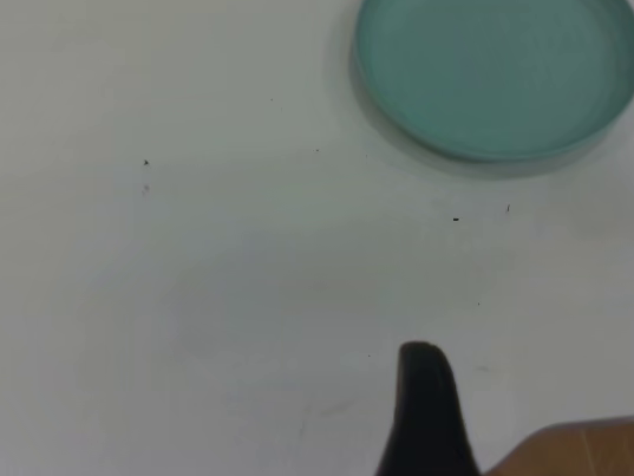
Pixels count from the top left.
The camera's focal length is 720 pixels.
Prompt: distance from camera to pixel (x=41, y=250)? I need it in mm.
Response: 478 mm

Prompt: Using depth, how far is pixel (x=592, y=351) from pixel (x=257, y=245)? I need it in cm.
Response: 22 cm

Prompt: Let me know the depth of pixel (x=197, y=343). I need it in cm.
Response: 45 cm

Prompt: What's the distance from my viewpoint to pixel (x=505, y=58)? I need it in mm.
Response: 526 mm

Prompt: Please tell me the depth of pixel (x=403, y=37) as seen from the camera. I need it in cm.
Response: 53 cm

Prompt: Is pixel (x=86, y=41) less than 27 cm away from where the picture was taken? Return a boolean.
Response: false

